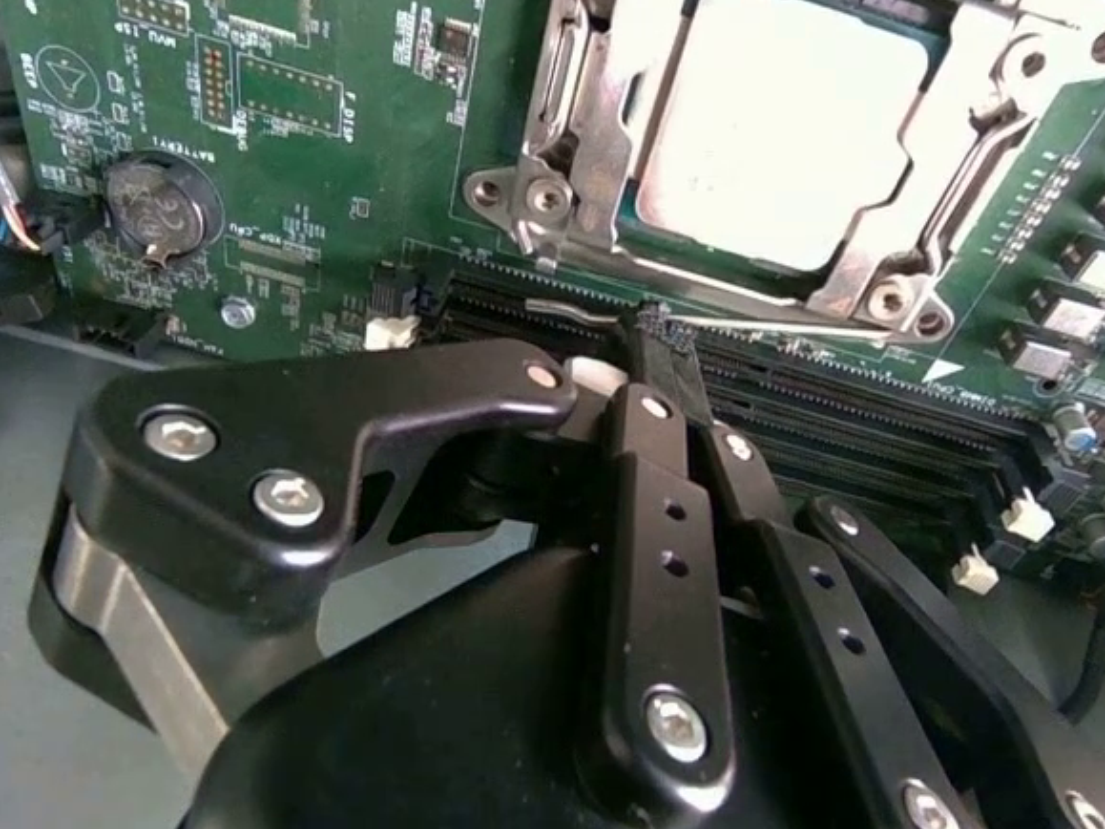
Along the camera's viewing axis, the cover is 5 inches out.
The cpu is at a depth of 5 inches.
